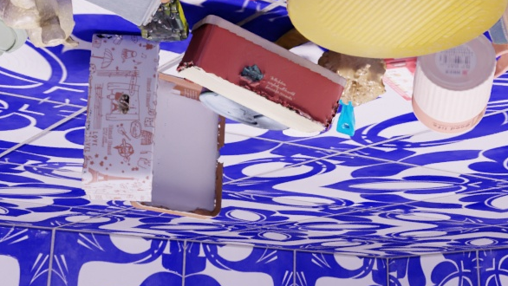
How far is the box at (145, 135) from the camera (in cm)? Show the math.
Edge pixels: (146, 39), (147, 209)
Physical size across the line of sight ≈ 20.8 cm
Apparent size = √((147 - 146)² + (209 - 39)²) = 170 px
Focal length ≈ 800 px
Depth = focal length · physical size / apparent size = 800 · 20.8 / 170 = 97.9 cm
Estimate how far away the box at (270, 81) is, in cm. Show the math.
Edge pixels: (189, 41), (336, 112)
Physical size across the line of sight ≈ 17.5 cm
Apparent size = √((336 - 189)² + (112 - 41)²) = 163 px
Depth = focal length · physical size / apparent size = 800 · 17.5 / 163 = 85.9 cm
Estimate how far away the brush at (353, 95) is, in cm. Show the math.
Edge pixels: (350, 55), (350, 136)
Physical size across the line of sight ≈ 9.9 cm
Apparent size = 136 - 55 = 81 px
Depth = focal length · physical size / apparent size = 800 · 9.9 / 81 = 97.8 cm
